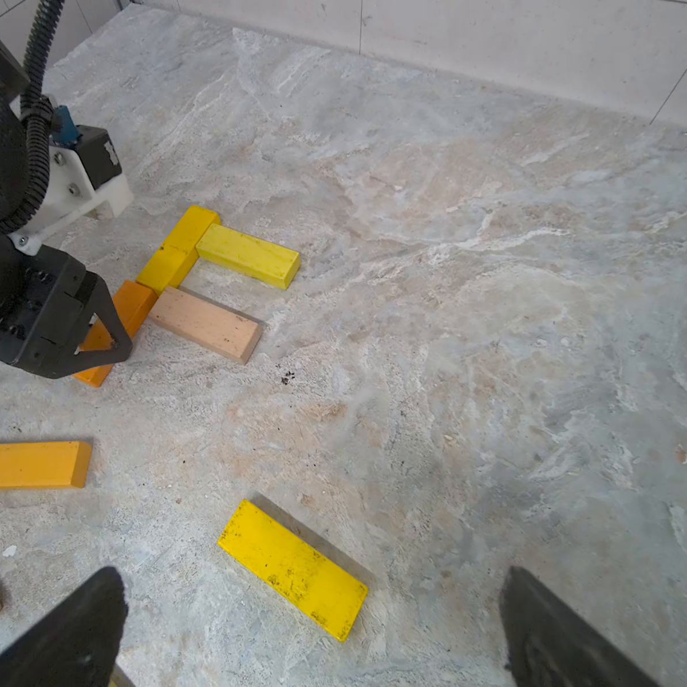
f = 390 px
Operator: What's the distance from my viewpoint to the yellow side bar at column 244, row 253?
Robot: Looks like 33.7 cm.
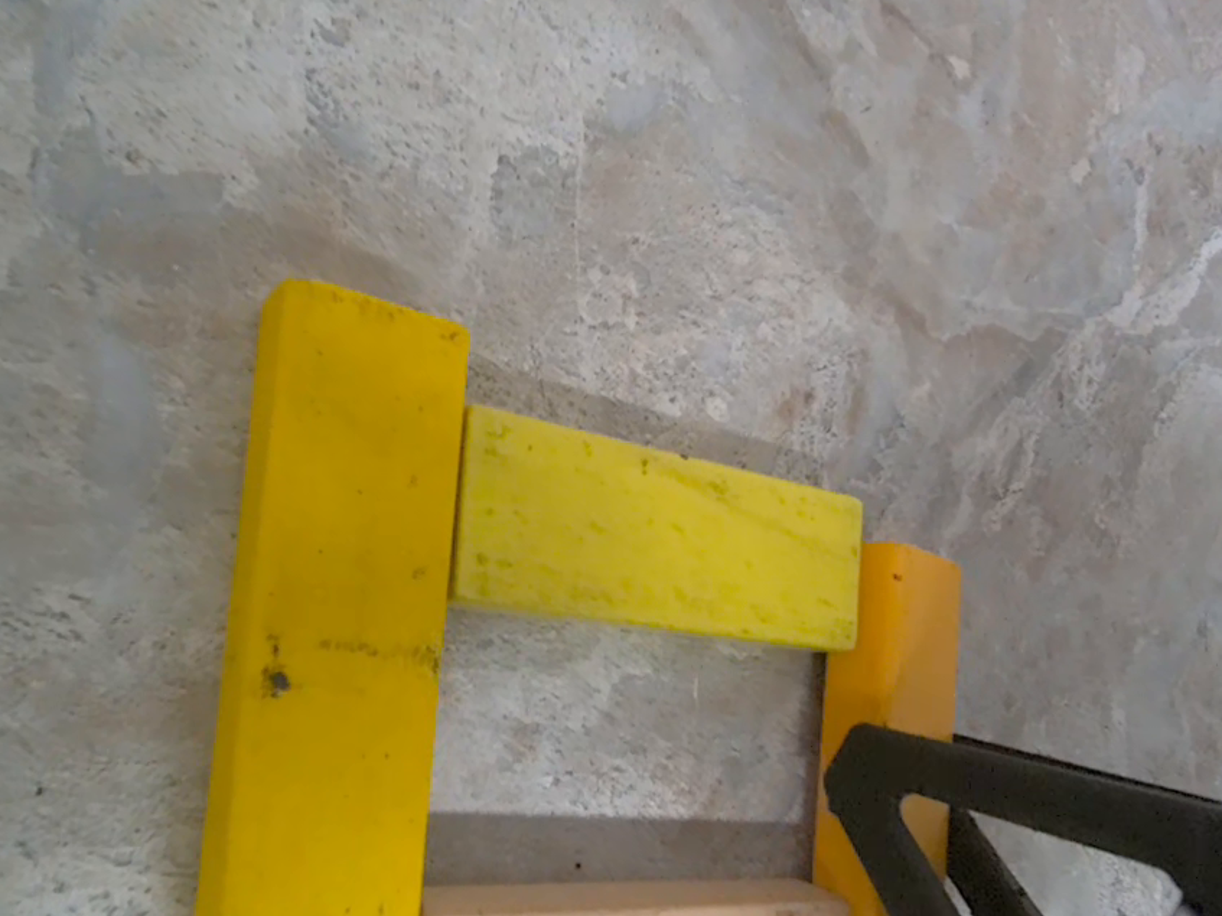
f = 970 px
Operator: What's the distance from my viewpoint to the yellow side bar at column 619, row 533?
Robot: Looks like 15.9 cm.
